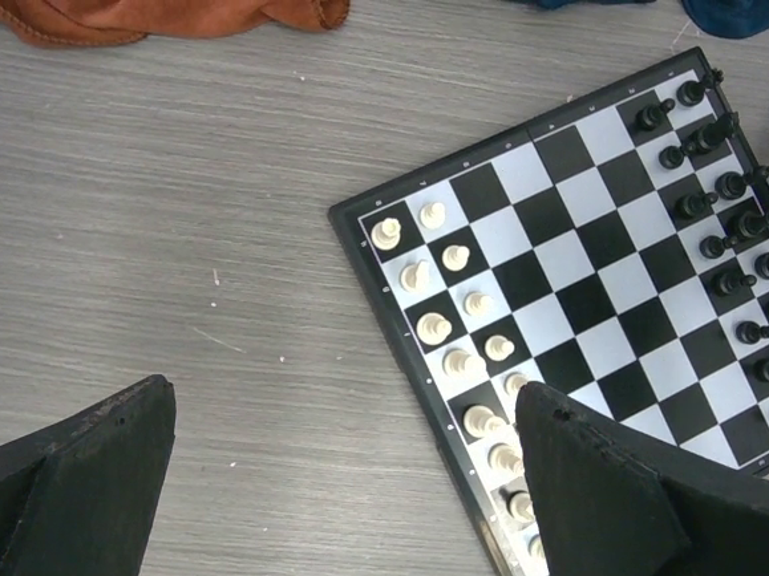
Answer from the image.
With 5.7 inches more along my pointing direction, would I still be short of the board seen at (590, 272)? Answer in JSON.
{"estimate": true}
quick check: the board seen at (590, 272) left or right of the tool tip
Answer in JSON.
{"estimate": "right"}
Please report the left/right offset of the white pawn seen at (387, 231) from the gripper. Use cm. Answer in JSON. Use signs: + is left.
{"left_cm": -2.3}
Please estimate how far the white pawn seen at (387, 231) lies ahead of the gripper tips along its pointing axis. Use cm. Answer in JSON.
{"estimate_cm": 17.7}
